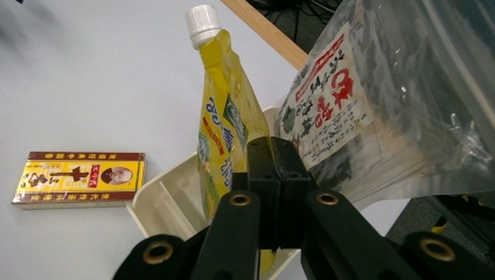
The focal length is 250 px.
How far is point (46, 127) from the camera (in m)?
0.317
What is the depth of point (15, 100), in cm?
32.6
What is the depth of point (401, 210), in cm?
37.0
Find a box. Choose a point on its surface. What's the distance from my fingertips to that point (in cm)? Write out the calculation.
Where the fingertips would meet: pixel (267, 159), depth ≈ 11.2 cm
Box: pixel (69, 179), depth ≈ 27.2 cm
Ahead = object depth - fingertip depth = 27.2 - 11.2 = 16.0 cm
Right of the fingertips ≈ -20.1 cm
Down from the fingertips ≈ 3.3 cm
Straight-line distance = √(ahead² + right² + down²) = √(16.0² + (-20.1)² + 3.3²) = 25.9 cm
